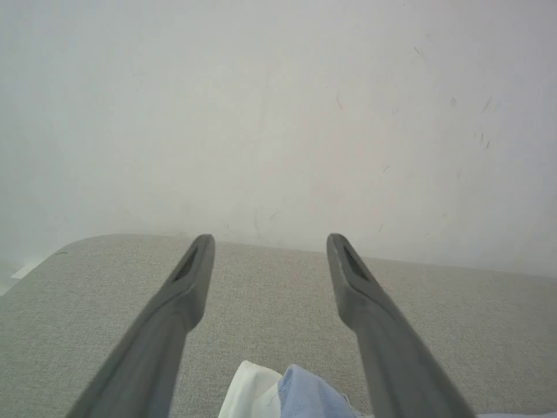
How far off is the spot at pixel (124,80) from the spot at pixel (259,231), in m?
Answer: 0.386 meters
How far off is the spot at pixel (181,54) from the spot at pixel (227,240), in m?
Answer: 0.378 meters
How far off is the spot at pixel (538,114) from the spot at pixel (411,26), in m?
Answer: 0.294 meters
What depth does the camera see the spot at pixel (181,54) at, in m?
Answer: 0.468 meters
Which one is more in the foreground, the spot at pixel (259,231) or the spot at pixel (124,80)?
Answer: the spot at pixel (124,80)
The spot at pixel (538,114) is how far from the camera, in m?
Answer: 0.498 meters
